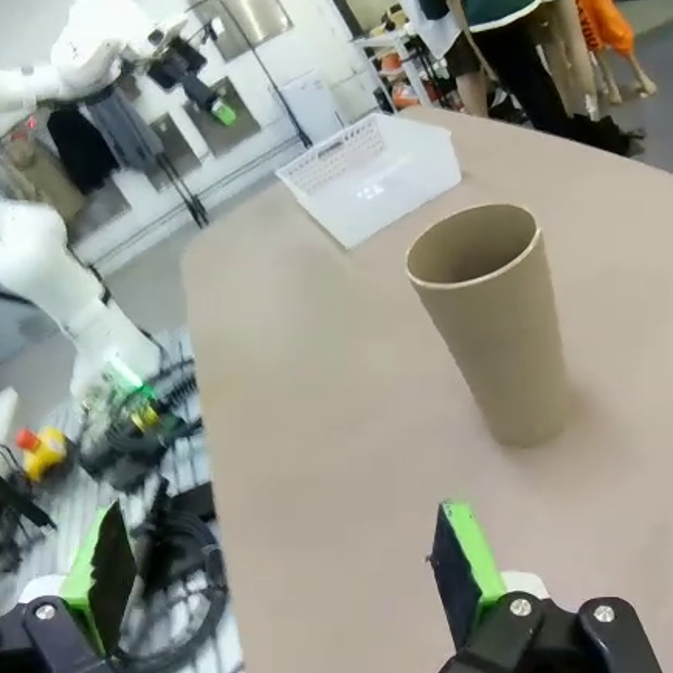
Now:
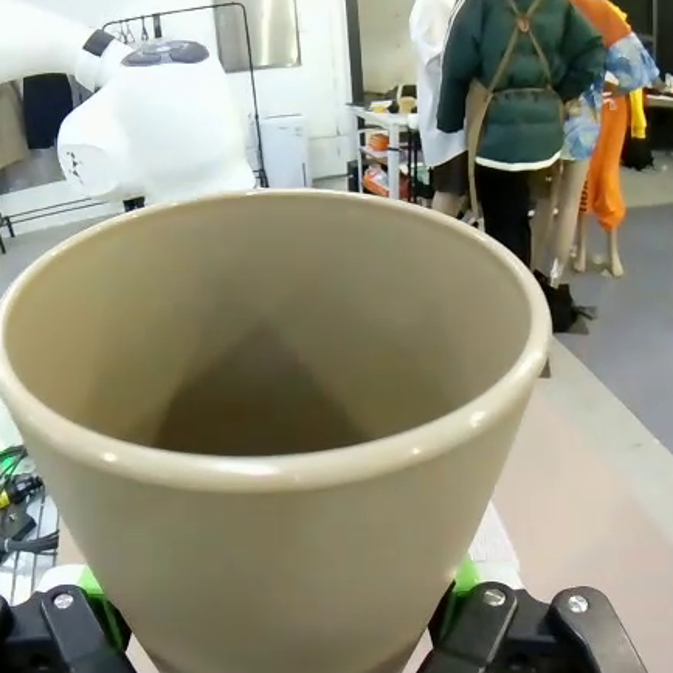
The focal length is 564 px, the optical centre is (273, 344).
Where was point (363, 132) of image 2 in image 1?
[375, 59]
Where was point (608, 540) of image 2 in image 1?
[648, 199]
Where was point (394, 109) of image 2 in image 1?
[391, 26]
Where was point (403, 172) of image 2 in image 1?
[424, 78]
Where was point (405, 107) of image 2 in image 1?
[399, 21]
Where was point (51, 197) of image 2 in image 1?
[122, 232]
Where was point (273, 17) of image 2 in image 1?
out of view
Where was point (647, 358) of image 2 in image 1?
out of view
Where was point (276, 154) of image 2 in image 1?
[307, 113]
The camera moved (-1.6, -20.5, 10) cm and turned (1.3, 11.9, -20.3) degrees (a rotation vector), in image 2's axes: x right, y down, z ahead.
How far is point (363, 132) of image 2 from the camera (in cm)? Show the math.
In image 1: (375, 59)
Lens distortion: too large to triangulate
Depth ≈ 314.7 cm
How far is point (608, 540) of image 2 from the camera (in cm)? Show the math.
In image 1: (648, 199)
Lens distortion: too large to triangulate
Depth ≈ 46.0 cm
